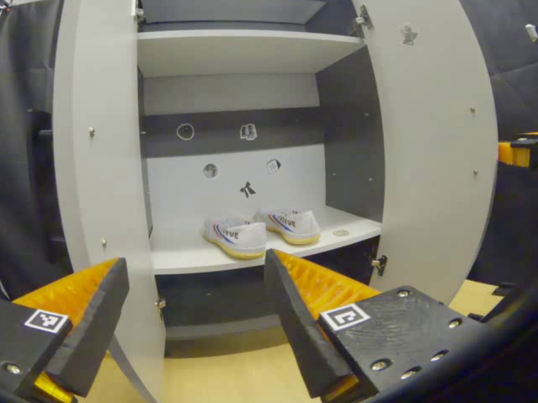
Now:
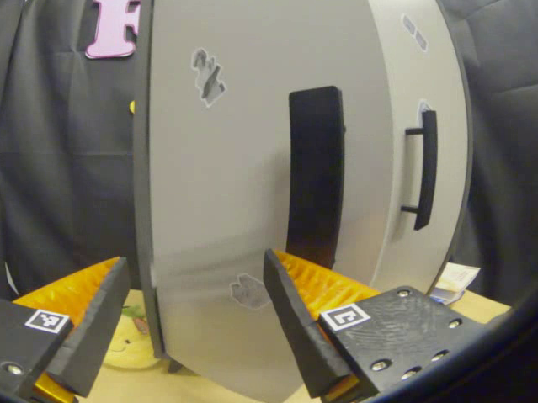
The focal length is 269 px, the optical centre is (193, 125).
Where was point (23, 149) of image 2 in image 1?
[4, 160]
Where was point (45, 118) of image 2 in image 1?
[23, 130]
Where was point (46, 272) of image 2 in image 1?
[35, 276]
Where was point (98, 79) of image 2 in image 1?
hidden
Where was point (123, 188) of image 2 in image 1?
hidden
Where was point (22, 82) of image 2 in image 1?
out of view
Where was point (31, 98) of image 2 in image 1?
[9, 113]
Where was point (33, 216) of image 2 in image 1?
[18, 223]
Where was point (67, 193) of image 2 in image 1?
[48, 200]
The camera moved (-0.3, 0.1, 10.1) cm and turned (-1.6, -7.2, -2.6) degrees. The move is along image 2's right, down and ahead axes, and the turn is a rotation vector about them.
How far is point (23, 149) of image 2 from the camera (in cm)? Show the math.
Same point in image 1: (4, 160)
Lens distortion: too large to triangulate
Depth ≈ 86.3 cm
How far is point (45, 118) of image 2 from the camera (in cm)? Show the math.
Same point in image 1: (23, 130)
Lens distortion: too large to triangulate
Depth ≈ 91.0 cm
